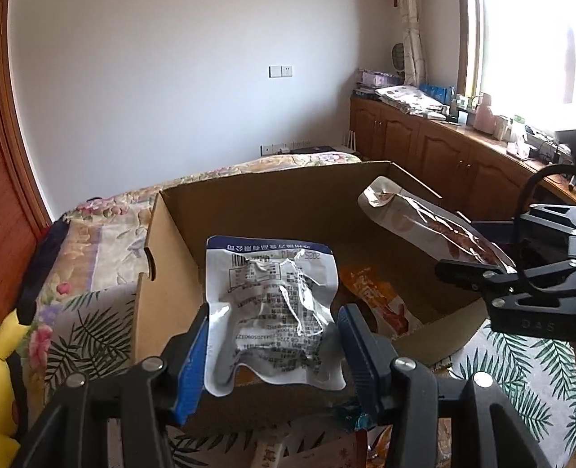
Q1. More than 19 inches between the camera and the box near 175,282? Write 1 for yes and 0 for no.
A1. 0

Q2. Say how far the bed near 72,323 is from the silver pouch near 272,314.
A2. 13.1 inches

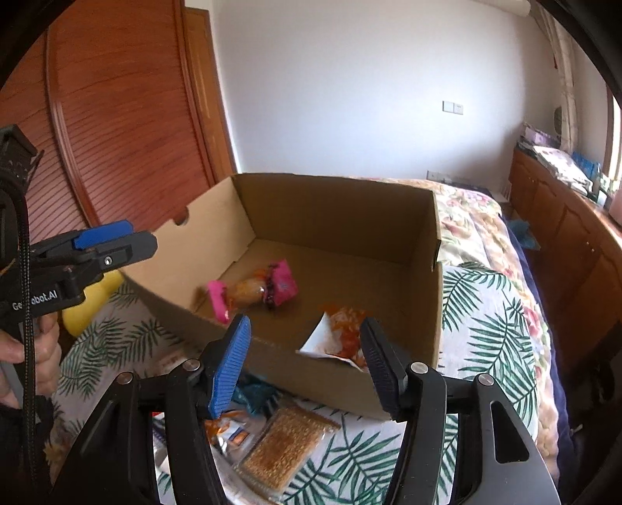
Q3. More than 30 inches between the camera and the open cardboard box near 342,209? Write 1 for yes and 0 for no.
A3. 0

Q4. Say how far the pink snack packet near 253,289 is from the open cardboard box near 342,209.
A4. 6.2 inches

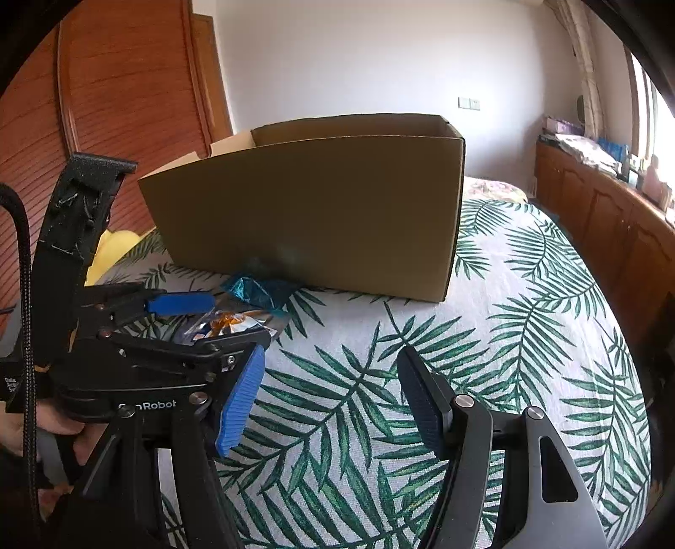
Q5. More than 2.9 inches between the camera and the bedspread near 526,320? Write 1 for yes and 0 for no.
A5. 1

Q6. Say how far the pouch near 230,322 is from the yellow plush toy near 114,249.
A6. 25.8 inches

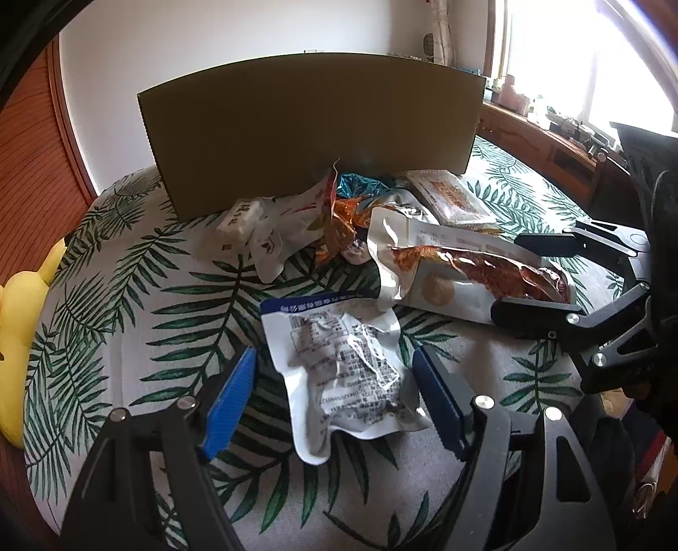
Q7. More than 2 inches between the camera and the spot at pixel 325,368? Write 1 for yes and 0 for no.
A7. 1

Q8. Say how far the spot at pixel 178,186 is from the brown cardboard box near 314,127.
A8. 4.6 inches

